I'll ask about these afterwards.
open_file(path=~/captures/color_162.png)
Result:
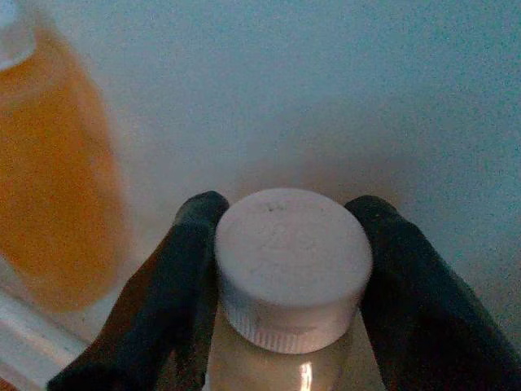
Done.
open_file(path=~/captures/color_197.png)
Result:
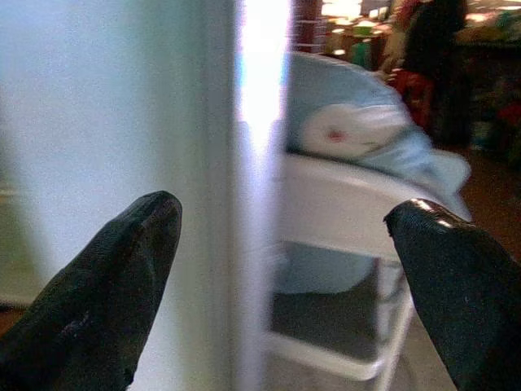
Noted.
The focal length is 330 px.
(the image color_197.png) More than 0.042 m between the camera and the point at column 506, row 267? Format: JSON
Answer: {"estimate": true}
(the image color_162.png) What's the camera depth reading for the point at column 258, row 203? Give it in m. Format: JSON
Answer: {"estimate_m": 0.084}
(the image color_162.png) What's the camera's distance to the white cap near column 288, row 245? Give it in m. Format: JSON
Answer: {"estimate_m": 0.072}
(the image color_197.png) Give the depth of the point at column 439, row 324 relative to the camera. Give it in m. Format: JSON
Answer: {"estimate_m": 0.077}
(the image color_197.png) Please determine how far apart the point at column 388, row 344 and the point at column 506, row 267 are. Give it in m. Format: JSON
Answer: {"estimate_m": 0.613}
